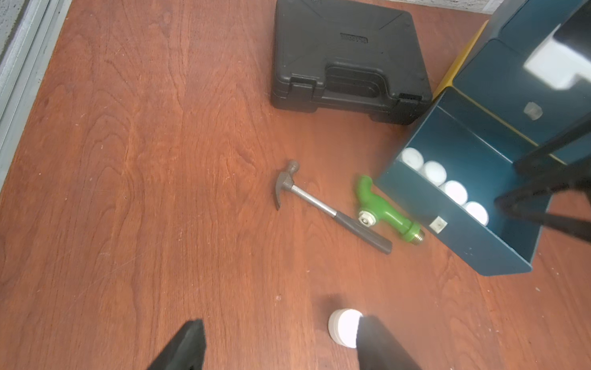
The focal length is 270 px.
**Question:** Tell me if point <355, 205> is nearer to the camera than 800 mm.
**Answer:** yes

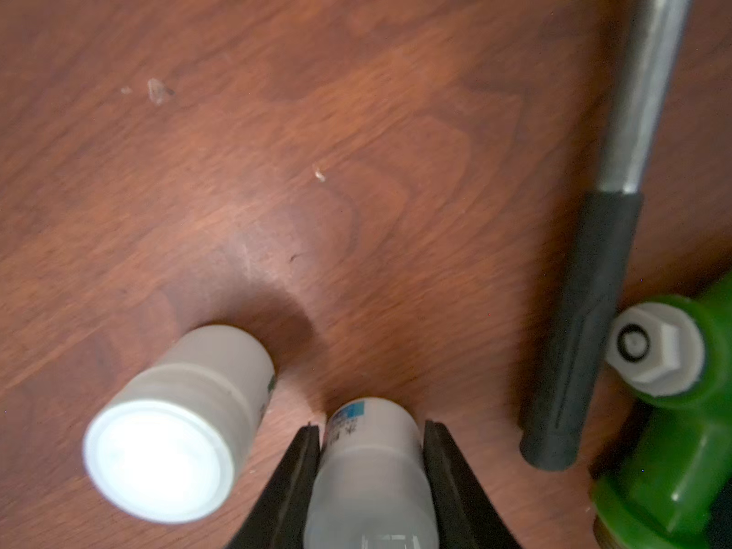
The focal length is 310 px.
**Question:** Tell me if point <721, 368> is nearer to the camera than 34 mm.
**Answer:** no

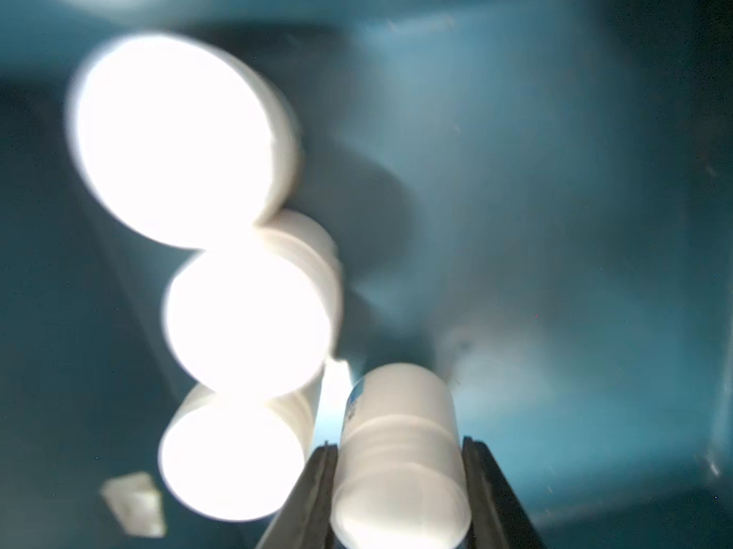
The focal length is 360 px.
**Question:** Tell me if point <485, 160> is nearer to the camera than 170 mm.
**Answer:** yes

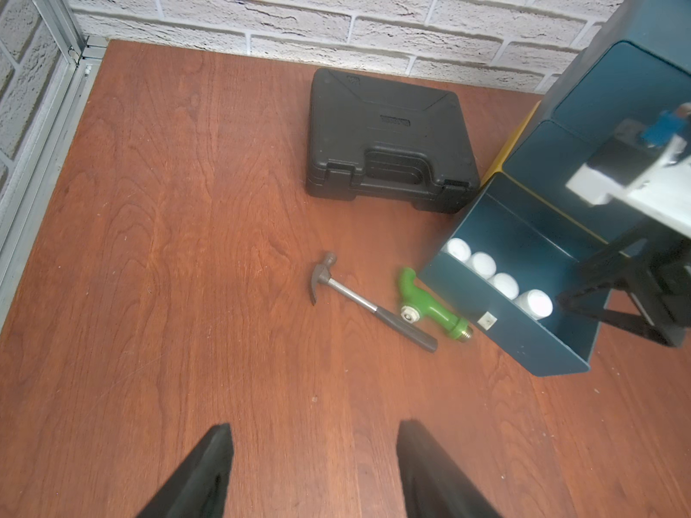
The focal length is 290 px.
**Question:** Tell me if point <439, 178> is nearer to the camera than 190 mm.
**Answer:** no

